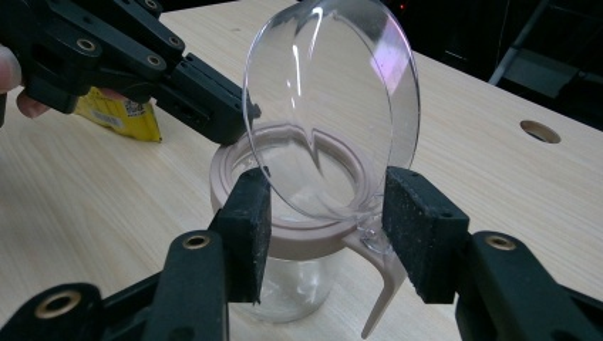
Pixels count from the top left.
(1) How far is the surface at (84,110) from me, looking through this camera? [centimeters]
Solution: Somewhere near 27.3 cm.
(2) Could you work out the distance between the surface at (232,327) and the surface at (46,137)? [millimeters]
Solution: roughly 234 mm
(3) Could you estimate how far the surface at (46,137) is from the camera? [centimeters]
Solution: Depth: 26.6 cm.
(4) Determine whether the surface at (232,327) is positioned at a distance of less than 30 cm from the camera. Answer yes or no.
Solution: Yes
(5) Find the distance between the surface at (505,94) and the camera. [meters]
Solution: Approximately 0.468 m.
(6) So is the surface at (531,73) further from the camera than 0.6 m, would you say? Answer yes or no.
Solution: Yes
